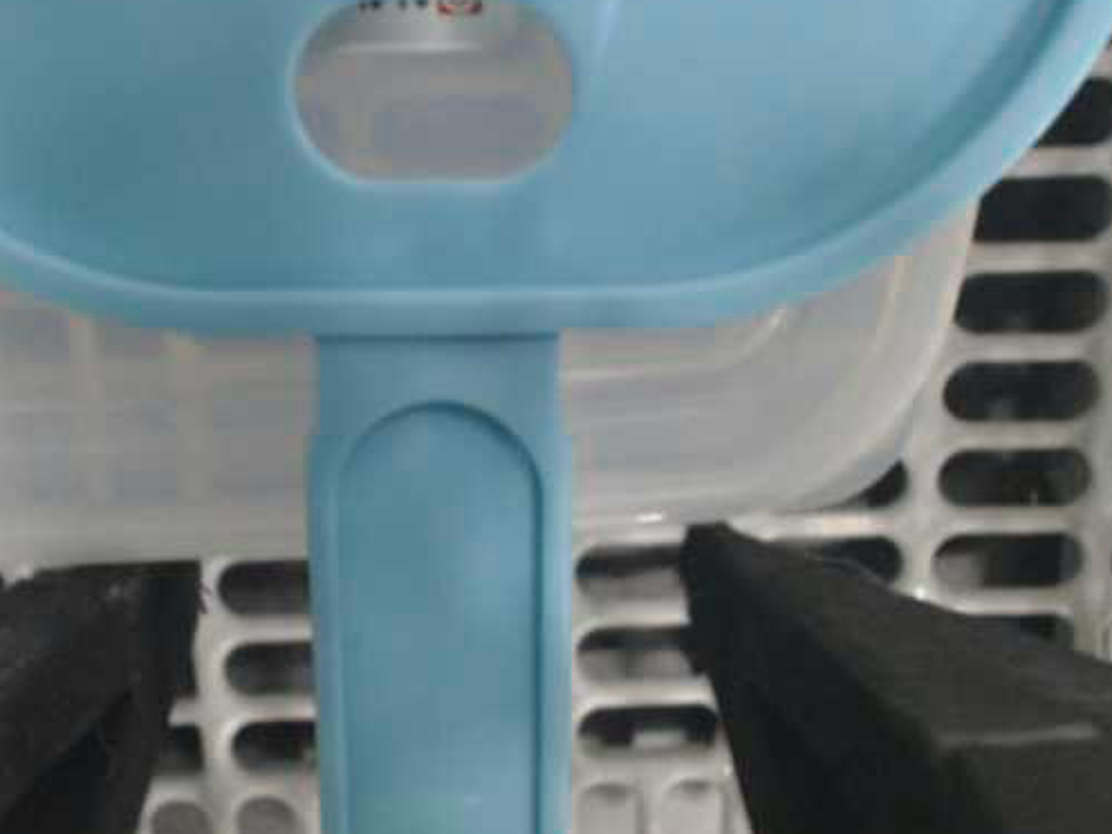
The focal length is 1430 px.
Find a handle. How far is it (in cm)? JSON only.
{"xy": [440, 731], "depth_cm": 14.3}
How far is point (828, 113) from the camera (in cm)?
12.6
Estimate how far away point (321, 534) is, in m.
0.137
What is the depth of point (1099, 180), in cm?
21.4
